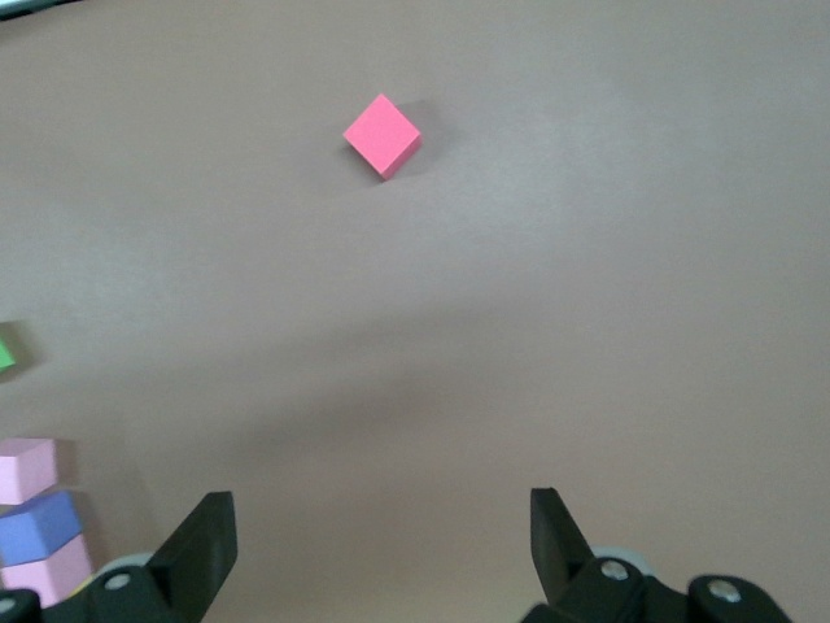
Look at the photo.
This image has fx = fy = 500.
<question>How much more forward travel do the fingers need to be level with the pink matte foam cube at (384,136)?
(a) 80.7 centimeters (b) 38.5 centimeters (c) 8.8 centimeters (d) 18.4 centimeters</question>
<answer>b</answer>
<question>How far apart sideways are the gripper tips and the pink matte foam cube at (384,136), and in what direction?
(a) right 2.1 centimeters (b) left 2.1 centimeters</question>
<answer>b</answer>
